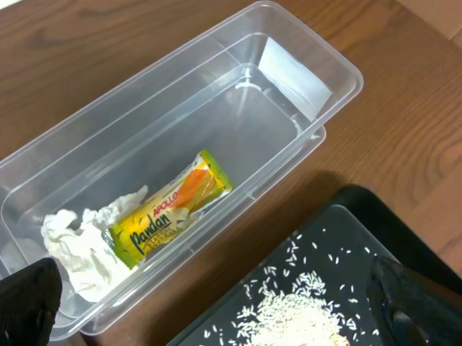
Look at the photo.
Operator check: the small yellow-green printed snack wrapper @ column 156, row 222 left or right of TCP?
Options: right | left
left
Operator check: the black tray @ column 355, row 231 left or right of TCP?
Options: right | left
right
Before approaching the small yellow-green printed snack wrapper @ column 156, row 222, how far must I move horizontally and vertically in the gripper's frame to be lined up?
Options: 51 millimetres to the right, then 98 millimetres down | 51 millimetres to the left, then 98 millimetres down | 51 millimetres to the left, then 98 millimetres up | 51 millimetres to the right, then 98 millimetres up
51 millimetres to the left, then 98 millimetres down
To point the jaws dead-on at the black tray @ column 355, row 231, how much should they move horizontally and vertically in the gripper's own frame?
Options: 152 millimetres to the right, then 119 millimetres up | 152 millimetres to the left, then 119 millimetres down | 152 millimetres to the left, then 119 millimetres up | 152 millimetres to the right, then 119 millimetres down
152 millimetres to the right, then 119 millimetres down
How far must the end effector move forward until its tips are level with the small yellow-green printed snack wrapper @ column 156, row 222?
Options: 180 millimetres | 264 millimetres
180 millimetres
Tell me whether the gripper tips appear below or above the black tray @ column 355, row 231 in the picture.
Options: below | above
below
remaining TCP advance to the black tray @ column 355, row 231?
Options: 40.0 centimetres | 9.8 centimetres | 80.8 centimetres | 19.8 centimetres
19.8 centimetres
